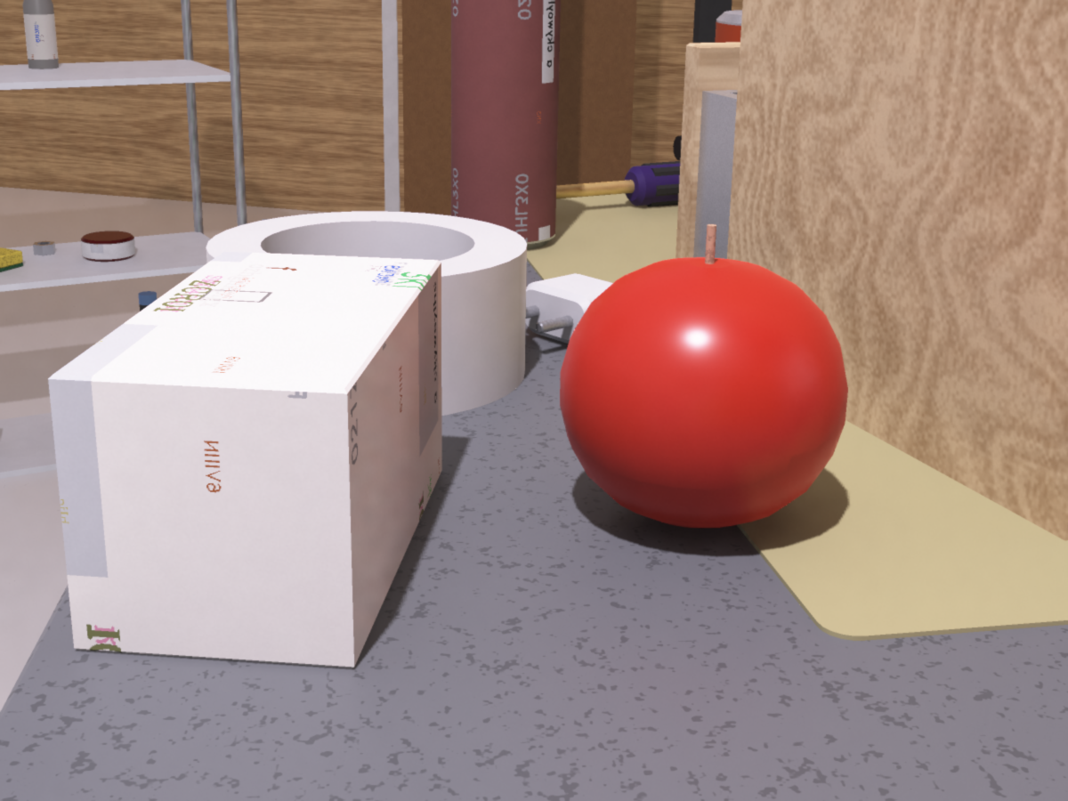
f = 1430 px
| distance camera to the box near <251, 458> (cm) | 30.4 |
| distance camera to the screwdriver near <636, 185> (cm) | 81.4 |
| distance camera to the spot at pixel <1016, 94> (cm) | 38.7 |
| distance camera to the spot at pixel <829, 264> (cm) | 47.8 |
